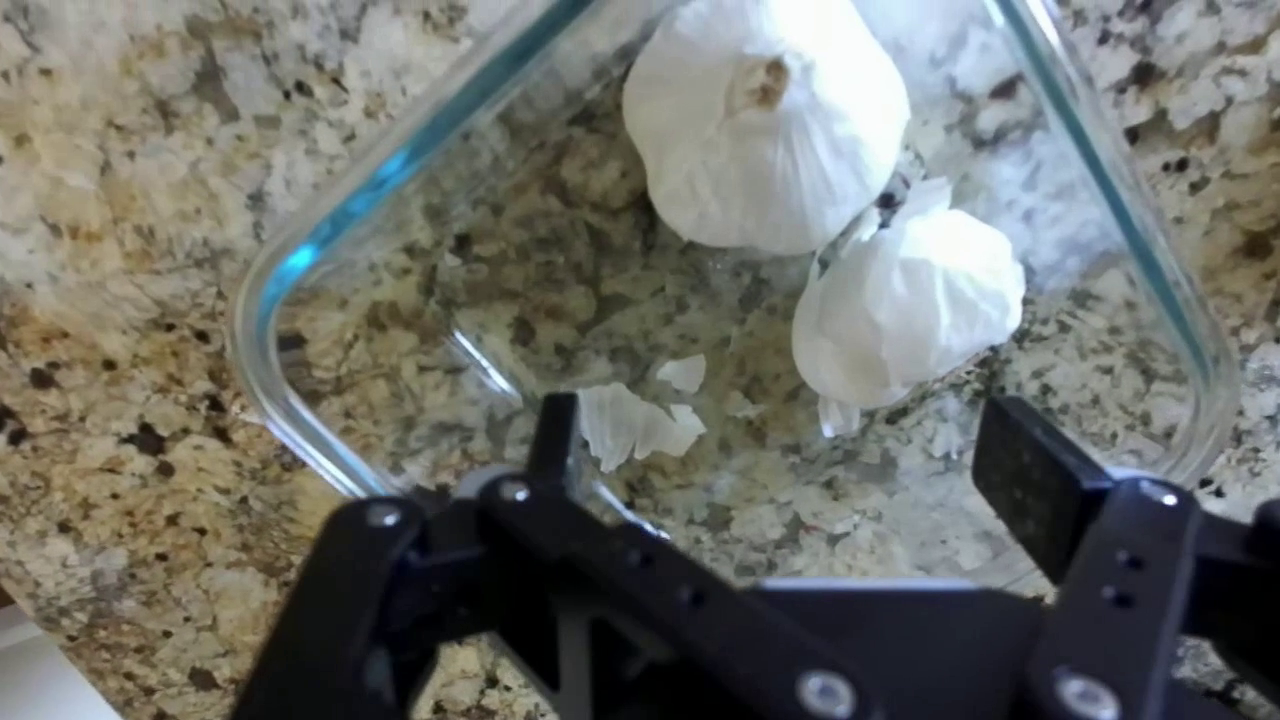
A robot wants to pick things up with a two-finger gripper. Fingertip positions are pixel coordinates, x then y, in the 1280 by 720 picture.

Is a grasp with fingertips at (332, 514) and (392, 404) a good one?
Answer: Yes

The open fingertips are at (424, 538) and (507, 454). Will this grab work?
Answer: No

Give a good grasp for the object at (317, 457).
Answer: [[310, 481], [353, 410]]

